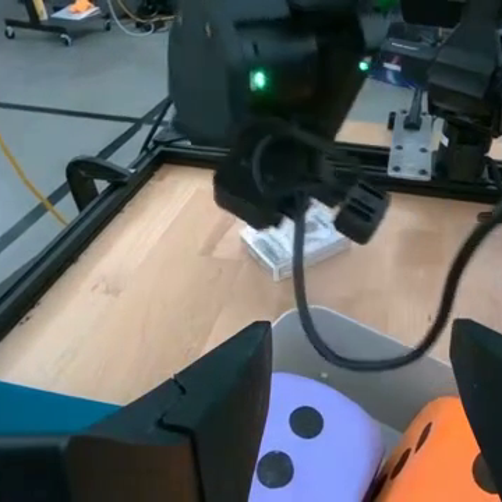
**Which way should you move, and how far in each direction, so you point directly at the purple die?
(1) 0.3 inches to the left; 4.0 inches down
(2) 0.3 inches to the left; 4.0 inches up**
(1) 0.3 inches to the left; 4.0 inches down

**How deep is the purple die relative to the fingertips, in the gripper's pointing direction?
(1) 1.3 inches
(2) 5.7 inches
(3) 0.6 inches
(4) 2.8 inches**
(4) 2.8 inches

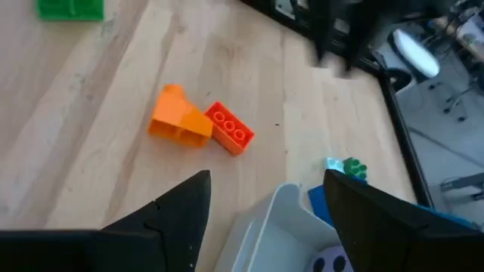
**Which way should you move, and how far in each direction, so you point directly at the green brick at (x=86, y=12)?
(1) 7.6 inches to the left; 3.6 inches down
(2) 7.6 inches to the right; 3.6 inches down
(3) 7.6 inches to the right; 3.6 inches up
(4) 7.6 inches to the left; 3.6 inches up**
(4) 7.6 inches to the left; 3.6 inches up

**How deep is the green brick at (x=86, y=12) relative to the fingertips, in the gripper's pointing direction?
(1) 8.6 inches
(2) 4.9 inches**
(1) 8.6 inches

